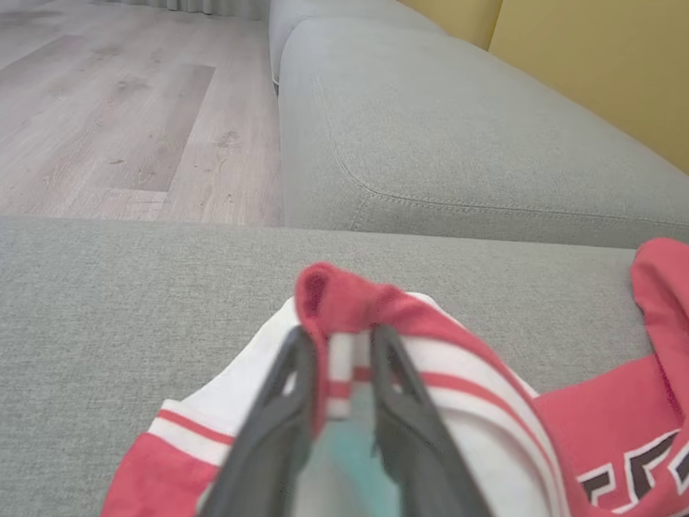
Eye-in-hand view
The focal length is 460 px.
Measure pixel 318,10 to pixel 576,398, straight line. Measure in inches. Answer in JSON. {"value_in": 59.5}
Where along the depth axis is pixel 669,318, counting from the camera (inches)? Answer in JSON. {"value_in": 9.4}
I'm trying to tell which is farther from the camera, pixel 75,287 or pixel 374,177. Answer in JSON. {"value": "pixel 374,177"}
Kindly provide the distance between pixel 75,287 and pixel 318,32. Measure in inches. Answer in JSON. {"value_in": 41.7}
From this vantage point, how far off is pixel 576,398 (inches)? Answer in JSON. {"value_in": 7.0}
